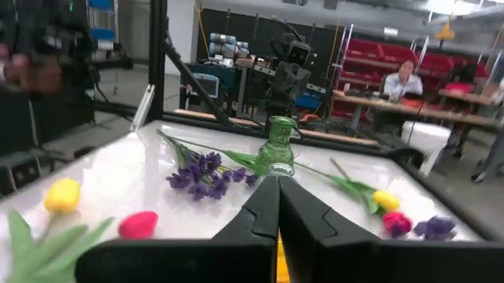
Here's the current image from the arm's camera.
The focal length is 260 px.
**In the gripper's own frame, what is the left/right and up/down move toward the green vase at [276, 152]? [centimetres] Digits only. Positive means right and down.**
[2.8, 11.8]

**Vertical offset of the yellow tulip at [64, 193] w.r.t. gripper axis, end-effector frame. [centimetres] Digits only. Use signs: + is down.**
11.6

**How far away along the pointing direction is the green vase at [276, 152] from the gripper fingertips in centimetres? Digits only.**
31.9

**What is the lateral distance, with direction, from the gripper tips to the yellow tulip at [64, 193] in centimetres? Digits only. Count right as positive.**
-25.0

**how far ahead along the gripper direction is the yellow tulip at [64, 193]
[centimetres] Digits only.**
17.9

